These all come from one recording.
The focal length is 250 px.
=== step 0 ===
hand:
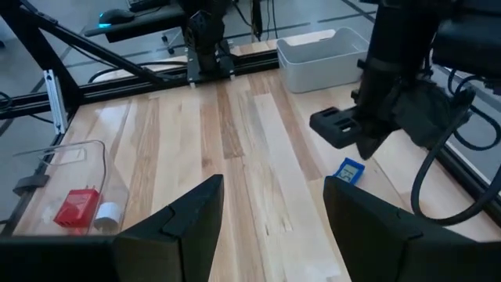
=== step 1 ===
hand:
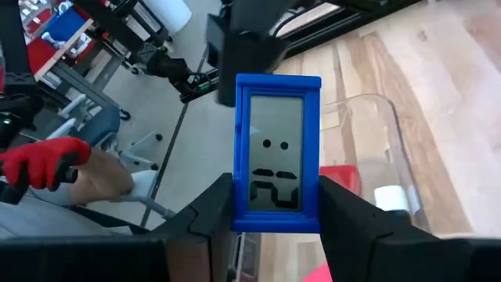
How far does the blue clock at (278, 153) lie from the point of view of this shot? 9.9 cm
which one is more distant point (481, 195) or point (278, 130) Point (481, 195)
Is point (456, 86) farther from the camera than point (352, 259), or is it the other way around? Point (456, 86)
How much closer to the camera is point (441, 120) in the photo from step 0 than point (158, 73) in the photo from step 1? 37.7 cm
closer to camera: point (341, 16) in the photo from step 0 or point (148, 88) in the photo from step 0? Point (148, 88) in the photo from step 0
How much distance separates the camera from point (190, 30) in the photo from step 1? 409.0 cm
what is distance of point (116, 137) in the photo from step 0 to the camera 56.3 cm
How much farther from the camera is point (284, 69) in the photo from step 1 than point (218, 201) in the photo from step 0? 46.1 cm
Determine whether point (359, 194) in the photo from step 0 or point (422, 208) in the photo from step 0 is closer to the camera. Point (359, 194) in the photo from step 0
